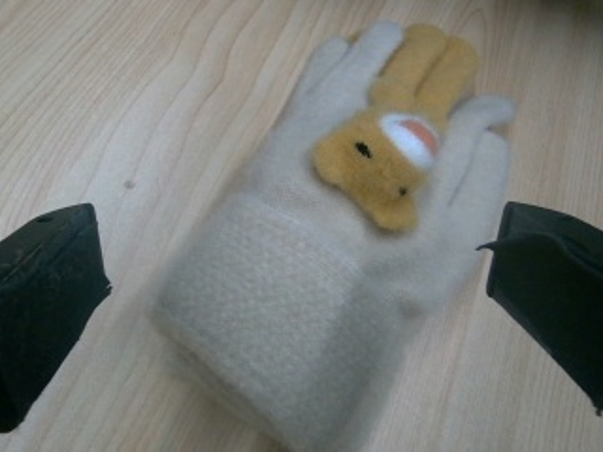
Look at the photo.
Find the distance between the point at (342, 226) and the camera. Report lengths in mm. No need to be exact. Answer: Looks like 129 millimetres.
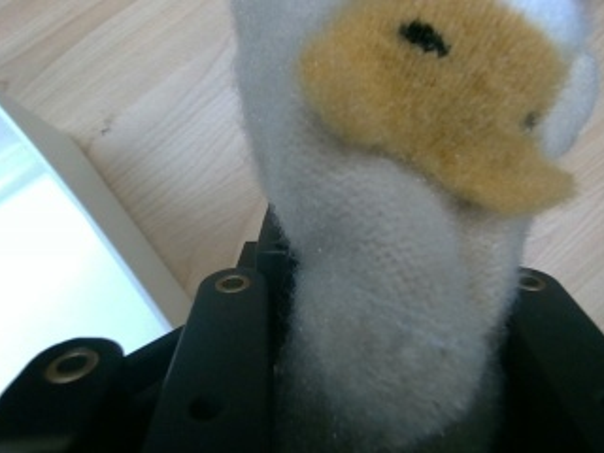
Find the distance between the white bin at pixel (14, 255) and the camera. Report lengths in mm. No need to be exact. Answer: Looks like 259 millimetres.
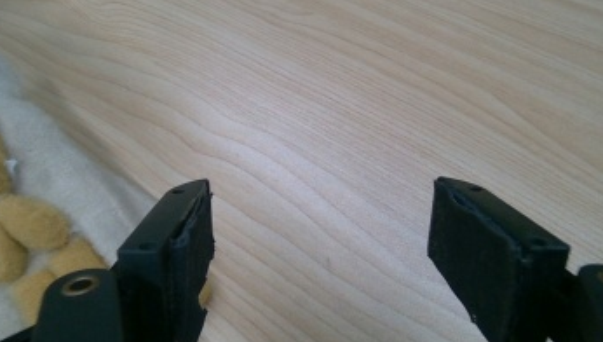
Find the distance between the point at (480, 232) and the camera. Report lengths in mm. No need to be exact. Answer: Looks like 80 millimetres.
